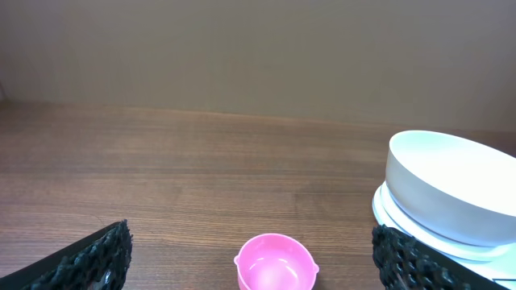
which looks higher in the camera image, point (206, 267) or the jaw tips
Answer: the jaw tips
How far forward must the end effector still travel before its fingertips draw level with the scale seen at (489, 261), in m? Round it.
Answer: 0.12
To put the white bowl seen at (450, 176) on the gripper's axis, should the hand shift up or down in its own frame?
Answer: down
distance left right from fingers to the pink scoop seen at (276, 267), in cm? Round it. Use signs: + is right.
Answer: 2
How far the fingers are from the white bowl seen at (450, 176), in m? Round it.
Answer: 0.38
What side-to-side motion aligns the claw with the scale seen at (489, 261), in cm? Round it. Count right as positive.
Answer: 24
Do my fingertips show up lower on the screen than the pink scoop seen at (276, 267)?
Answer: no
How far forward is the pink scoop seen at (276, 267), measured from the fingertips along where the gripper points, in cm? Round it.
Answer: 12
